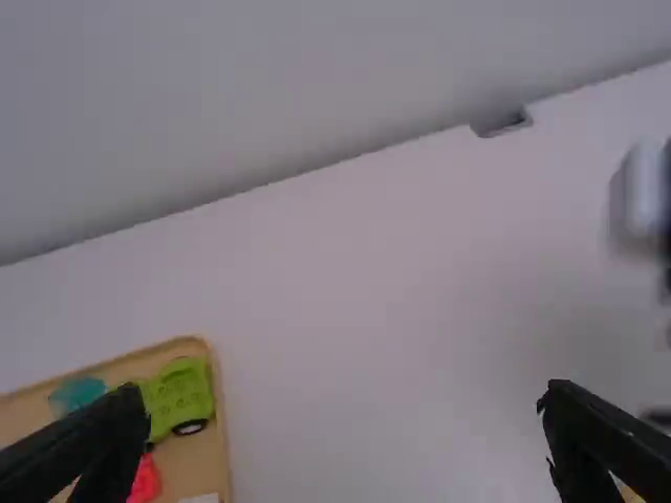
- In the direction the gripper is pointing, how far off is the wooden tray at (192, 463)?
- About 155 mm.
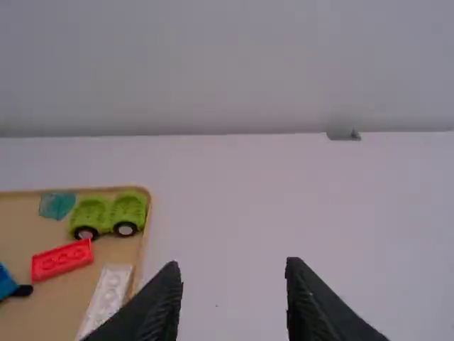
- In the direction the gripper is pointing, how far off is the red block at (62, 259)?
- About 173 mm.
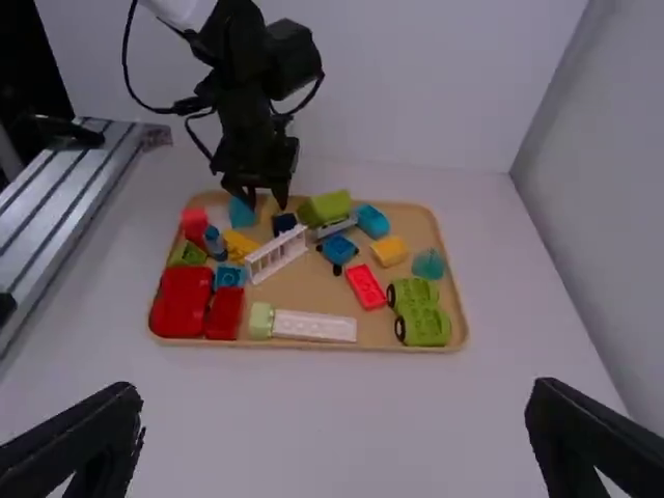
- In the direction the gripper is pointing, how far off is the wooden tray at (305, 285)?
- About 384 mm.
